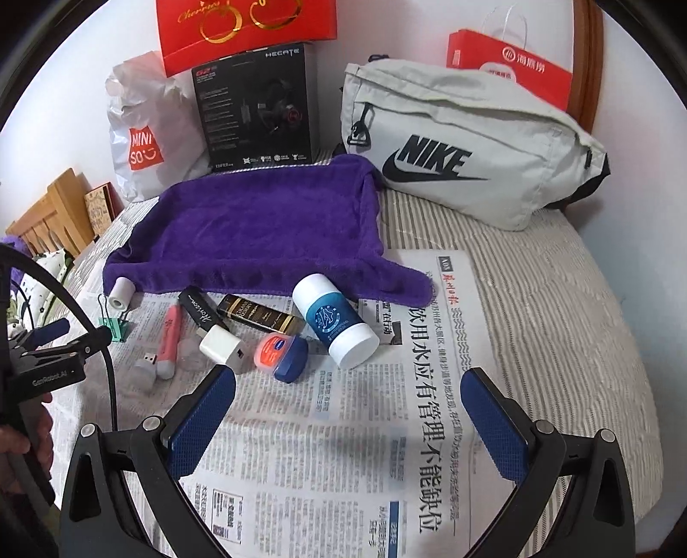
Q1. Find the distance between pixel (407, 181) and the camera. A rough figure will do. Spell it out.
A1. Thirty-four centimetres

Q2. What depth does the camera see pixel (569, 302) at? A rough figure will do. Spell it out.
A2. Twenty-two centimetres

Q3. Checking: how far is pixel (508, 191) from my camera right now? A rough figure will do. Spell it out.
A3. Twenty-seven centimetres

Q4. please estimate depth for pixel (406, 260)
A rough figure will do. Spell it out.
A4. Twenty-seven centimetres

Q5. depth from camera for pixel (293, 241)
A rough figure will do. Spell it out.
A5. Twenty-nine centimetres

Q6. Is the camera more than 20 centimetres away from pixel (439, 284)? Write 1 for yes and 0 for no.
A6. 1

Q7. Would you say pixel (232, 159) lies more than 90 centimetres from where the camera is? Write 1 for yes and 0 for no.
A7. 0

